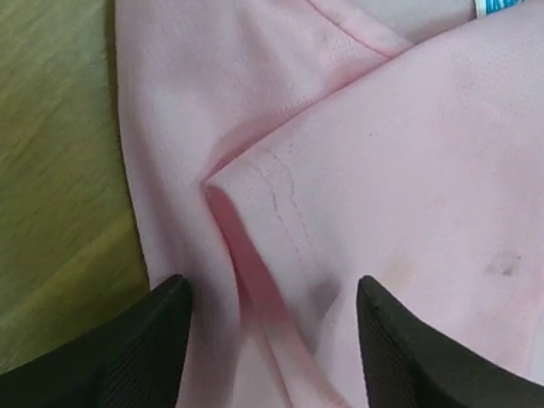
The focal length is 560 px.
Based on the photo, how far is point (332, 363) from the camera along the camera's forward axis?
16.4 centimetres

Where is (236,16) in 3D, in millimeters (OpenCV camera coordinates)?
(-9, -47, 139)

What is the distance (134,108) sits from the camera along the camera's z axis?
0.136m

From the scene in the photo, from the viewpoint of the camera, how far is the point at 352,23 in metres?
0.153

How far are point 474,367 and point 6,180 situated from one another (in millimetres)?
110

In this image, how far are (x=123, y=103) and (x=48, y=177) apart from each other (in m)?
0.025

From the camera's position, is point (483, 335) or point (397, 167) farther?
point (483, 335)

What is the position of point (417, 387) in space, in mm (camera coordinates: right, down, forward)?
(20, 25, 75)

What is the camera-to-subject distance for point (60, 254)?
0.140 m

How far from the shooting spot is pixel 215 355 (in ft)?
0.499

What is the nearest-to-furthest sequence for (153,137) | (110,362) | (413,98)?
(110,362), (153,137), (413,98)

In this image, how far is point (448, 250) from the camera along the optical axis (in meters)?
0.177

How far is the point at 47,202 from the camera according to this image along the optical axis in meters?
0.137

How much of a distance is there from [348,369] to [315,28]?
0.100m

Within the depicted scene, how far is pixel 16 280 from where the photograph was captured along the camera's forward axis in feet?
0.449

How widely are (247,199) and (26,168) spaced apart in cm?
5.3

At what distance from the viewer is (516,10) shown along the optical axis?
166mm

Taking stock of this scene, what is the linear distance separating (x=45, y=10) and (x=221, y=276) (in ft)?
0.251

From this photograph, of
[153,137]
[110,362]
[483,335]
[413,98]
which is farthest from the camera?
[483,335]

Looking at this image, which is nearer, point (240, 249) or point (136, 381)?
point (136, 381)

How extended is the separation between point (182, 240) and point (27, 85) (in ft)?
0.171

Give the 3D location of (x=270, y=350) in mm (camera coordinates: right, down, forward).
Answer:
(0, 43, 162)

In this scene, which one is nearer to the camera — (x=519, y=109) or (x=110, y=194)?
(x=110, y=194)
